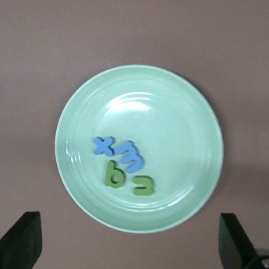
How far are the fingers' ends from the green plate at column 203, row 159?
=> ~210 millimetres.
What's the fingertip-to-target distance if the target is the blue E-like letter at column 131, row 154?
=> ~209 millimetres.
